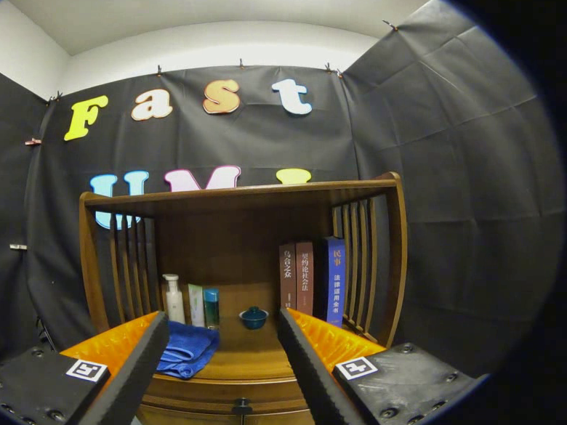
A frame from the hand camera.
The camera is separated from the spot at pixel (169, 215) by 601 millimetres.
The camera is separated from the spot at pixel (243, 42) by 1345 millimetres.
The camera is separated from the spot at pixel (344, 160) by 1212 millimetres.
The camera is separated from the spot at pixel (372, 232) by 474 millimetres.
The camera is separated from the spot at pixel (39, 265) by 701 millimetres.
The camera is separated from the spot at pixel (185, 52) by 1237 millimetres.
